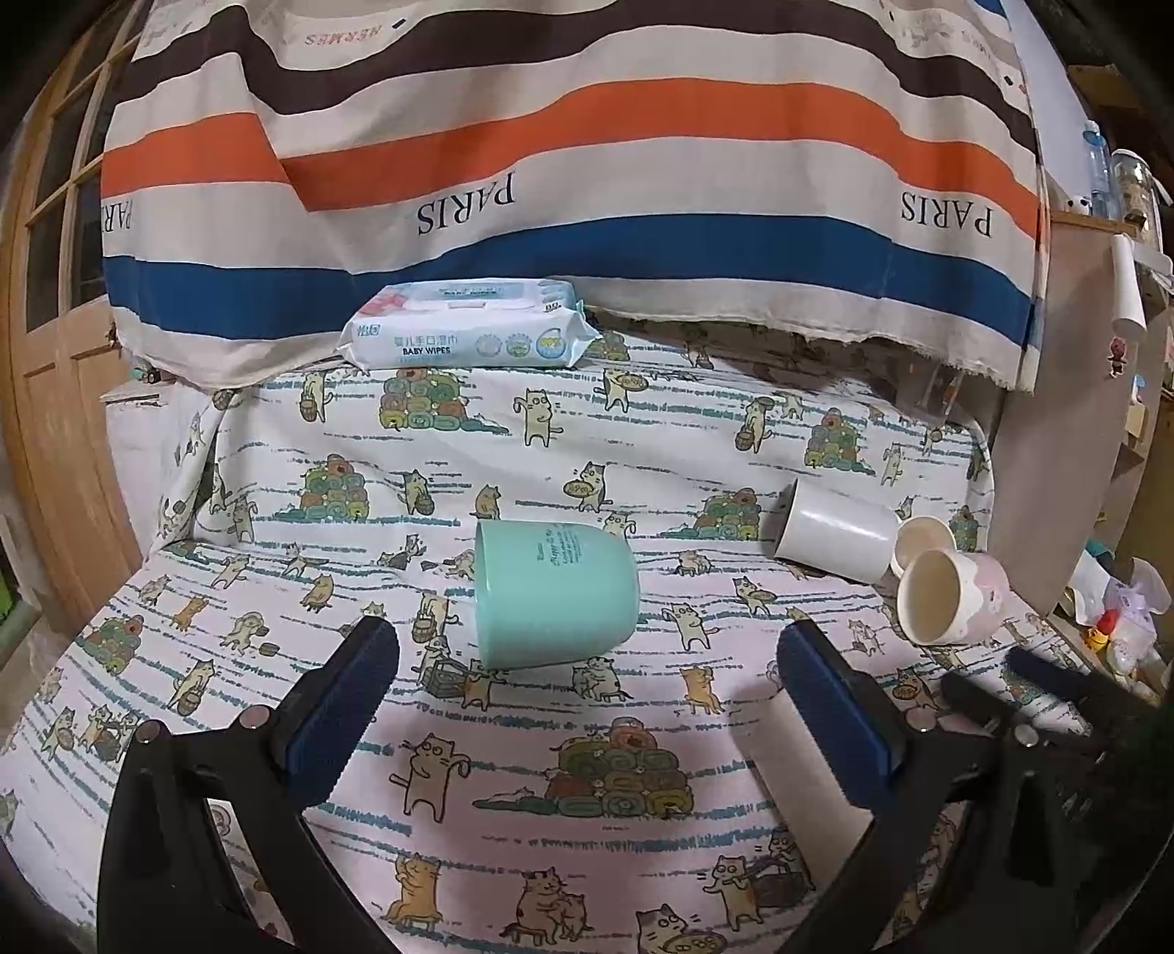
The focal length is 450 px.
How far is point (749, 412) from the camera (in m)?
0.389
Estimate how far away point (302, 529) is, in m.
0.377
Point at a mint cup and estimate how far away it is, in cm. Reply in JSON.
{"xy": [556, 588], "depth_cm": 23.6}
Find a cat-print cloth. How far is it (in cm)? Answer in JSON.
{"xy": [588, 806], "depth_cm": 18.6}
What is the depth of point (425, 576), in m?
0.341
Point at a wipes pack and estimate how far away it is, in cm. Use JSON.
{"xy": [470, 323], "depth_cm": 33.3}
